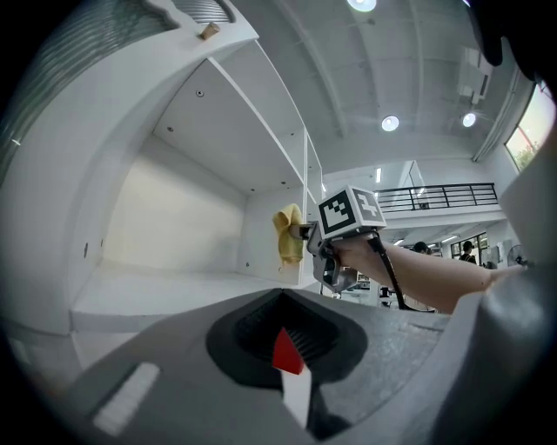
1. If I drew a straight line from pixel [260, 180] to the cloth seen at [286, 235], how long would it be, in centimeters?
roughly 20.2 centimeters
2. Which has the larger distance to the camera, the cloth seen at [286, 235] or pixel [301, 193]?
It would be pixel [301, 193].
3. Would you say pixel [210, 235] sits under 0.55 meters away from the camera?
Yes.
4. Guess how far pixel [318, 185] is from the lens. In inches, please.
Around 27.8 inches.
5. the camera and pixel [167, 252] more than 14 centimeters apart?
Yes.
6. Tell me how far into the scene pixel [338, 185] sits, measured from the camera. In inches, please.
Around 169.4 inches.
